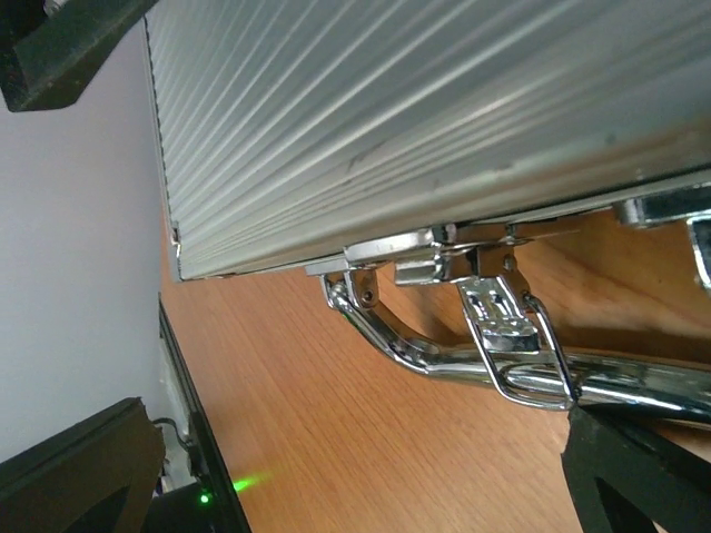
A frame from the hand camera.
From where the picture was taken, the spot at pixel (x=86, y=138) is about 46.1 centimetres away.
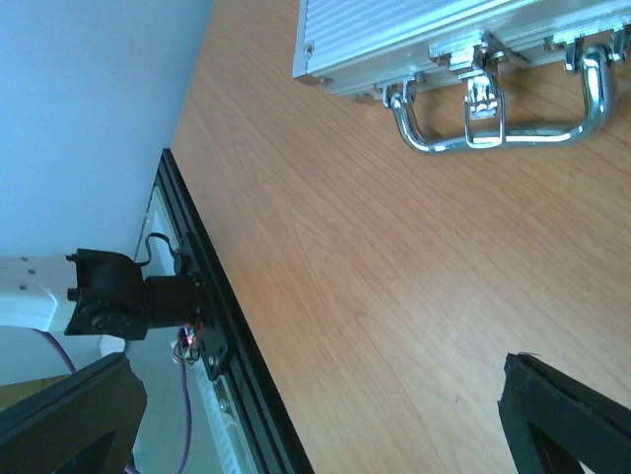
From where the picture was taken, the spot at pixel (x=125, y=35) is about 52.7 centimetres away.
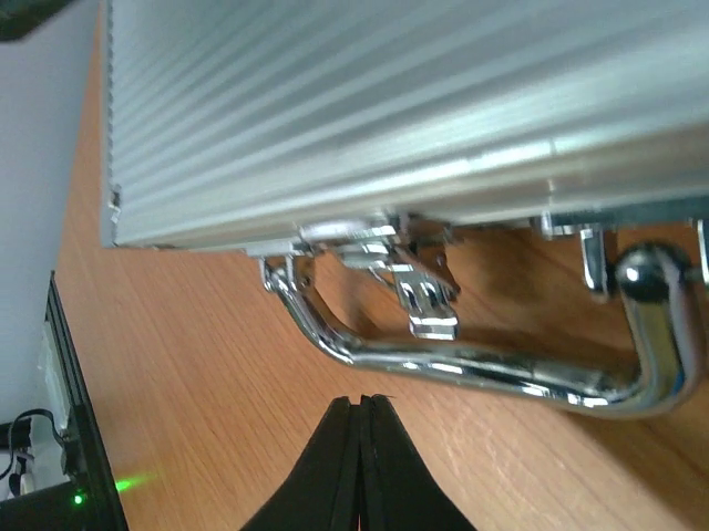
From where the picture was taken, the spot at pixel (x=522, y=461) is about 10.5 centimetres away.
